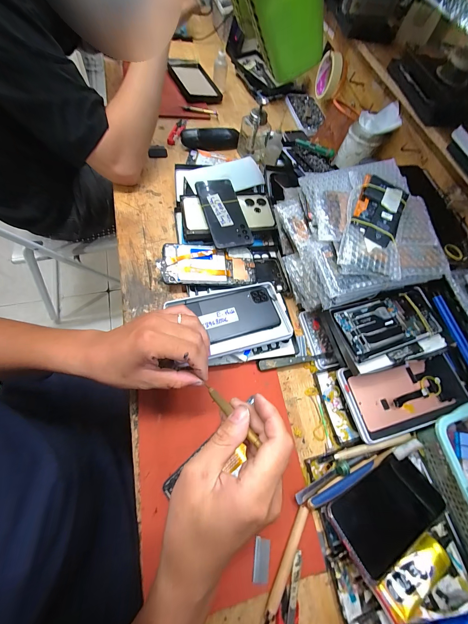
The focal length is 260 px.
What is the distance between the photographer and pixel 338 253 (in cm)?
33.9

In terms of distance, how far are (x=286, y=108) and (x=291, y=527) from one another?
0.899 metres

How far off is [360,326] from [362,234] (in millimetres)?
129

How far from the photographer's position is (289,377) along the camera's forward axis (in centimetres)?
41.4

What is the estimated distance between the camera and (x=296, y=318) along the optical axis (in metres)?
0.454

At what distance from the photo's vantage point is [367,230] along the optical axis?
337 mm

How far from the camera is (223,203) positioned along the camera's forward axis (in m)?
0.471

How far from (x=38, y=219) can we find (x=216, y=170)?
44.9 centimetres

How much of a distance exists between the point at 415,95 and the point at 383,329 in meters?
0.386

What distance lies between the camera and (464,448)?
345 millimetres

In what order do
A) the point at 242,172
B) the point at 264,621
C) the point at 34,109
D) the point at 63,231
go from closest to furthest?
the point at 264,621
the point at 34,109
the point at 242,172
the point at 63,231

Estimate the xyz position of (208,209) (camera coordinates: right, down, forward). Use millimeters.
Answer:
(-46, -190, 469)

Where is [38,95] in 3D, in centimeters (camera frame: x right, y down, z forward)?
(-29.0, -32.3, 37.2)

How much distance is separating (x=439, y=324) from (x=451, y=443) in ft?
0.534

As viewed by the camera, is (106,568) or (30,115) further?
(30,115)

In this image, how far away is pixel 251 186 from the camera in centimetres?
54.3

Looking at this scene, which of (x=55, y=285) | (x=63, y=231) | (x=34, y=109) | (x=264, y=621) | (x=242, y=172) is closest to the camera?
(x=264, y=621)

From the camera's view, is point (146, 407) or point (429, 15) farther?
point (429, 15)

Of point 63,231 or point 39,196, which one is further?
point 63,231

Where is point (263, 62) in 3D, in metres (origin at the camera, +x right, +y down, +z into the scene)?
(0.058, -0.495, 0.481)

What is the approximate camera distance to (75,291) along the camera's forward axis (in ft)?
3.597

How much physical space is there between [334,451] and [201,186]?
1.601ft

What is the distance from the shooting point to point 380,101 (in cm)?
52.9
